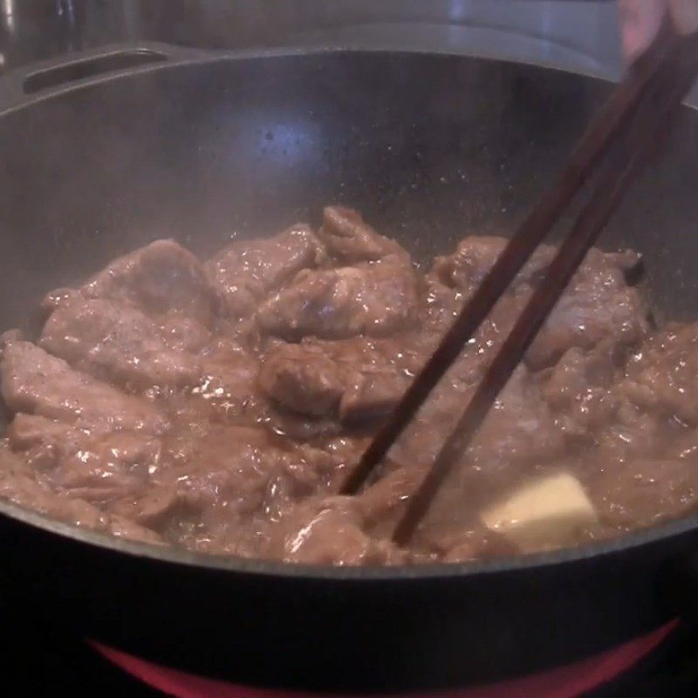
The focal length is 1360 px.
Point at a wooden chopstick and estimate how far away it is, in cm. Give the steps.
Location: (518, 251)
Edges: (347, 492), (672, 31)
Size in the image = √((672 − 347)² + (492 − 31)²) = 564 px
Physical size ≈ 16.8 cm
Depth = focal length × physical size / size in the image = 1360 × 16.8 / 564 = 40.5 cm
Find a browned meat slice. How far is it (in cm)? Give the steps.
Location: (577, 306)
Edges: (434, 264), (646, 320)
Size in the image = √((646 − 434)² + (320 − 264)²) = 219 px
Physical size ≈ 8.5 cm
Depth = focal length × physical size / size in the image = 1360 × 8.5 / 219 = 52.8 cm
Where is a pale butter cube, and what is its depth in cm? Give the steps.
Location: (543, 514)
Edges: (487, 527), (590, 502)
Size in the image = √((590 − 487)² + (527 − 502)²) = 106 px
Physical size ≈ 3.4 cm
Depth = focal length × physical size / size in the image = 1360 × 3.4 / 106 = 43.6 cm
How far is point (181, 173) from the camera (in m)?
0.571
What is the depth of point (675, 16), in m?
0.389
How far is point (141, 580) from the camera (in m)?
0.343
